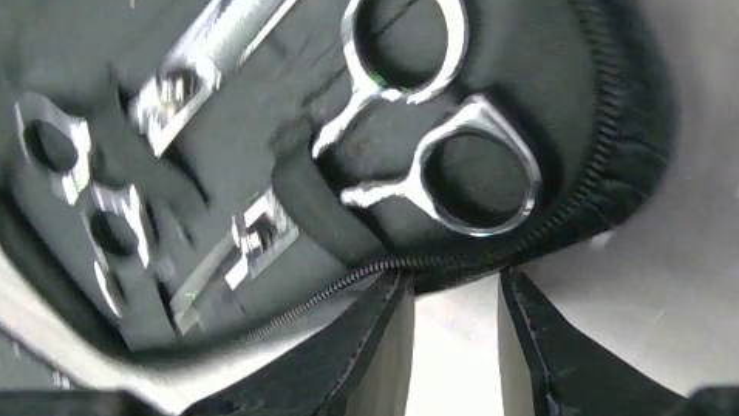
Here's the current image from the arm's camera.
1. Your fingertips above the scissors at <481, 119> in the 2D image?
nope
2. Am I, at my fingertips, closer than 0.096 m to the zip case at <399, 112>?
yep
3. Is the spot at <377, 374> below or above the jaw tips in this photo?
below
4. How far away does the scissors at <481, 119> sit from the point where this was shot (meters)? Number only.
0.127
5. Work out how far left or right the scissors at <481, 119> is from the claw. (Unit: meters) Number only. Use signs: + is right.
0.007
